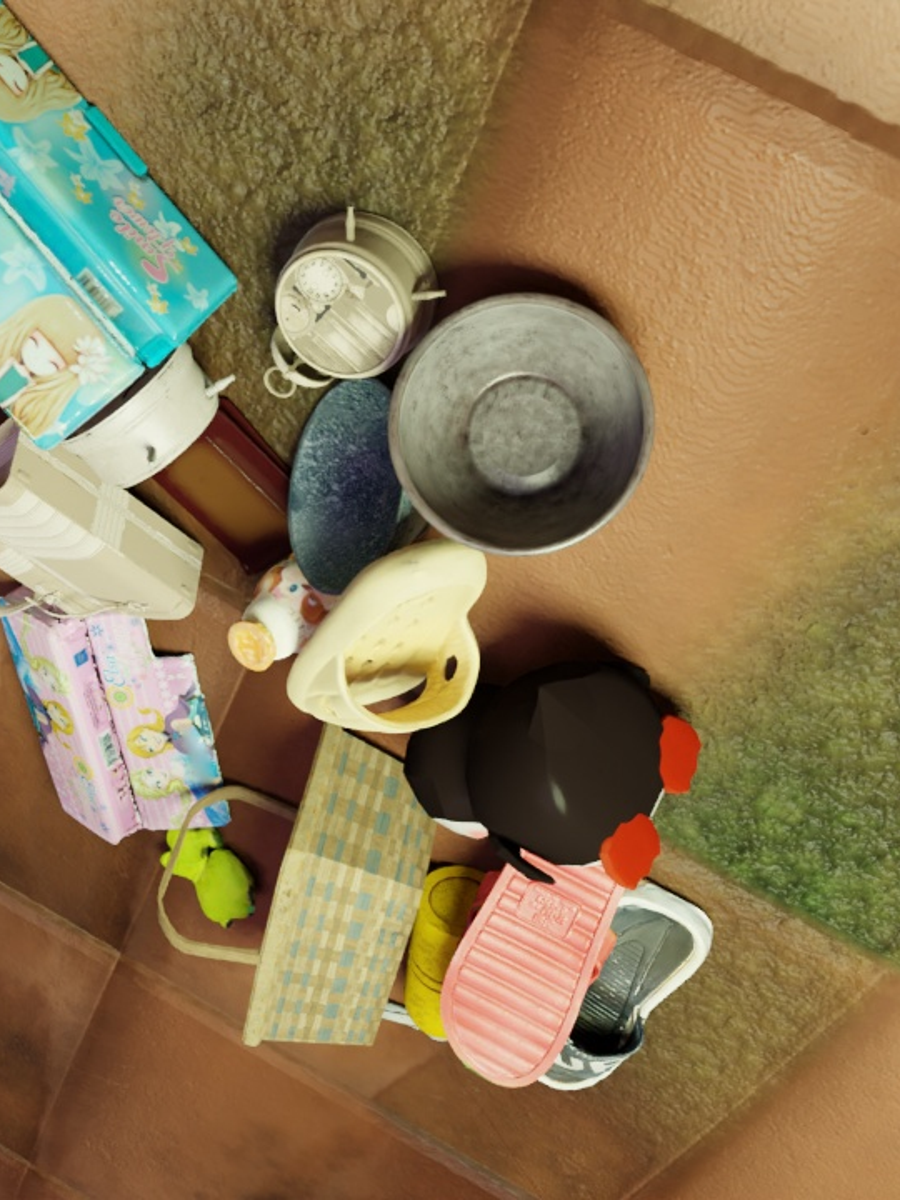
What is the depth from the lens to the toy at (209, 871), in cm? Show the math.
Opposite edges: (186, 831), (249, 916)
True size across the view ≈ 8.9 cm
Apparent size = √((249 − 186)² + (916 − 831)²) = 106 px
Focal length ≈ 1530 px
Depth = focal length × true size / apparent size = 1530 × 8.9 / 106 = 128.5 cm
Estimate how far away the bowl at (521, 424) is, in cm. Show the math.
Opposite edges: (387, 424), (654, 424)
True size across the view ≈ 15.2 cm
Apparent size = 654 − 387 = 267 px
Depth = focal length × true size / apparent size = 1530 × 15.2 / 267 = 87.1 cm
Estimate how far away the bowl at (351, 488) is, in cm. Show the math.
Opposite edges: (325, 391), (360, 572)
True size across the view ≈ 11.5 cm
Apparent size = √((360 − 325)² + (572 − 391)²) = 184 px
Depth = focal length × true size / apparent size = 1530 × 11.5 / 184 = 95.6 cm
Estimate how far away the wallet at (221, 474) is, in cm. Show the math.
Opposite edges: (184, 451), (290, 553)
True size across the view ≈ 10.0 cm
Apparent size = √((290 − 184)² + (553 − 451)²) = 147 px
Depth = focal length × true size / apparent size = 1530 × 10.0 / 147 = 104.1 cm
